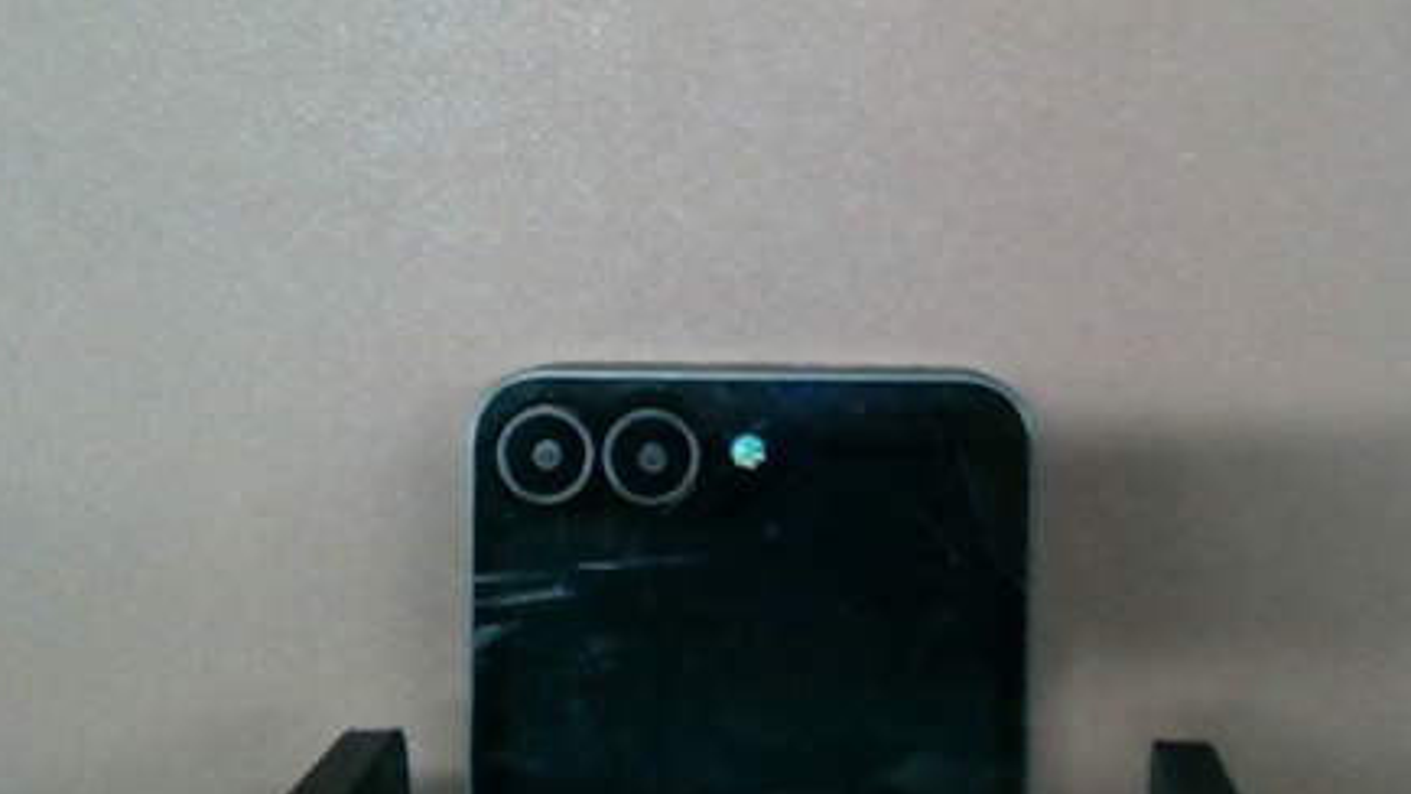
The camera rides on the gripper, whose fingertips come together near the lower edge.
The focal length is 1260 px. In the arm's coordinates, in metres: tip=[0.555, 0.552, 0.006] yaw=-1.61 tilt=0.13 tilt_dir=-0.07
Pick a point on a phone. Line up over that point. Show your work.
Phone: pixel (752, 756)
Going straight down, the gripper lands at: (790, 771)
Offset right in the image ≈ -0.005 m
Offset up in the image ≈ 0.002 m
Image right, in the arm's axes = (cos(yaw), sin(yaw)) = (cos(-1.61), sin(-1.61)) = (-0.039, -0.999)
Image up, in the arm's axes = (-sin(yaw), cos(yaw)) = (0.999, -0.039)
Move = offset right × image right + offset up × image up = -0.005 × (-0.039, -0.999) + 0.002 × (0.999, -0.039) = (0.002, 0.005) m
New position = tip + move = (0.555, 0.552) + (0.002, 0.005) = (0.557, 0.557) m
Distance to move = √(0.002² + 0.005²) = 0.005 m
Lined up before moving (within 0.02 m)? 0.005 < 0.02, so yes
